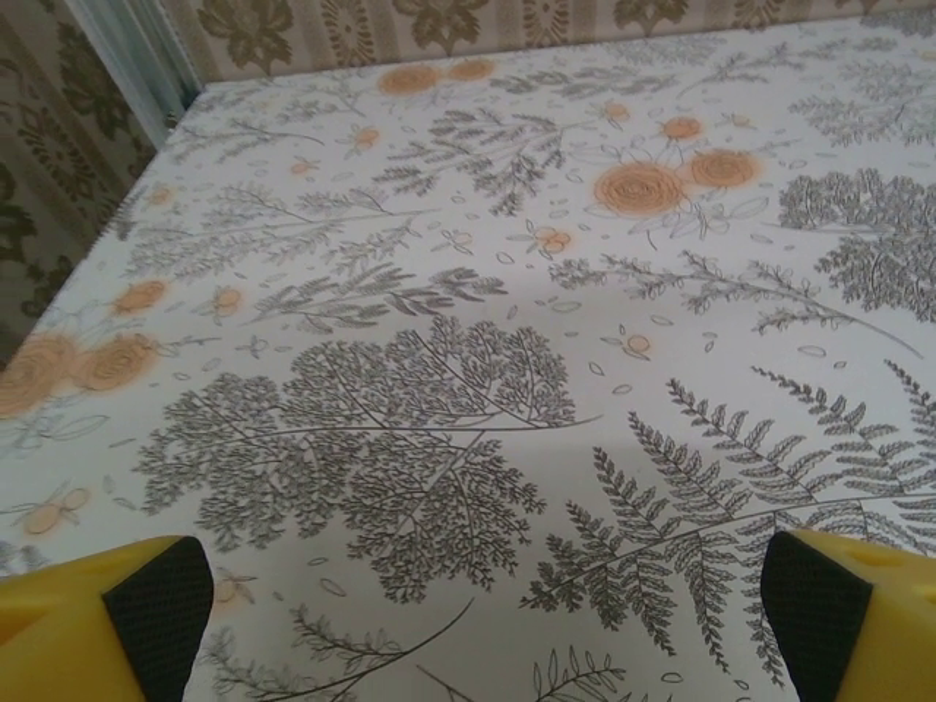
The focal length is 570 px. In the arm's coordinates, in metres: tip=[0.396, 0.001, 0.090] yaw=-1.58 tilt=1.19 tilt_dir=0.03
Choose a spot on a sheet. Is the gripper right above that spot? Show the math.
Sheet: at (486, 350)
Spot straight below the gripper: (515, 669)
Offset right in the picture ≈ -0.005 m
Offset up in the picture ≈ 0.108 m
Picture right, in the arm's axes = (cos(yaw), sin(yaw)) = (cos(-1.58), sin(-1.58)) = (-0.009, -1.000)
Picture up, in the arm's axes = (-sin(yaw), cos(yaw)) = (1.000, -0.009)
Move = offset right × picture right + offset up × picture up = -0.005 × (-0.009, -1.000) + 0.108 × (1.000, -0.009) = (0.108, 0.004) m
Target = tip + move = (0.396, 0.001) + (0.108, 0.004) = (0.504, 0.005) m
Length of the move = √(0.108² + 0.004²) = 0.108 m
Lined up (within 0.02 m)? 0.108 ≥ 0.02, so no
